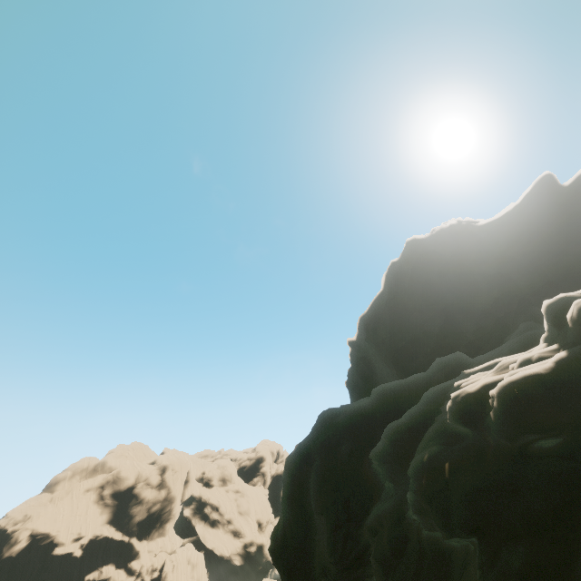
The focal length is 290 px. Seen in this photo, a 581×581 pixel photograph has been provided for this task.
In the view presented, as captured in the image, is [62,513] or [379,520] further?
[62,513]

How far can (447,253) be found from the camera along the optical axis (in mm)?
38875

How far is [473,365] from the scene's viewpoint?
72.8 ft

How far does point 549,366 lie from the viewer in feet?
27.7

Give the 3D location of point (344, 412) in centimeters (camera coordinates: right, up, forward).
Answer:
(444, -1004, 2389)

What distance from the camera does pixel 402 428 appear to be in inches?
603

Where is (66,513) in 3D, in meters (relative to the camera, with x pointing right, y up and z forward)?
(-50.41, -50.20, 65.44)

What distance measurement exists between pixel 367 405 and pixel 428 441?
1199 centimetres

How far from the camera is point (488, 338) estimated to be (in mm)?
31453

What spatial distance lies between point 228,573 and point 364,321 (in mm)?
82540

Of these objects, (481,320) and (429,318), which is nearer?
(481,320)

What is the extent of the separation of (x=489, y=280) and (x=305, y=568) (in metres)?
33.8

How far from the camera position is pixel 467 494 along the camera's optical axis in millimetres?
8633

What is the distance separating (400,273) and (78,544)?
8634 centimetres

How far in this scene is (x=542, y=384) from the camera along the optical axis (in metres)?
8.31

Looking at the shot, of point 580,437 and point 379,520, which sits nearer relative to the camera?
point 580,437

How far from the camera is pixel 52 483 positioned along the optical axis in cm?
7231

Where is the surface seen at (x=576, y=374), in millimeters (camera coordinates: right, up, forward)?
(8034, -2355, 8148)

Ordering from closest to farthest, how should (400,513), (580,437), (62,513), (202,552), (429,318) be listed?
(580,437) < (400,513) < (429,318) < (62,513) < (202,552)

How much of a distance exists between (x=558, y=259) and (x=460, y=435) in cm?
3236

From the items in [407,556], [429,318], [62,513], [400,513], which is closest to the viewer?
[407,556]

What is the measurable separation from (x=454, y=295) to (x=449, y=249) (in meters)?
7.30

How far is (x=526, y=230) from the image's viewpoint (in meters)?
33.9
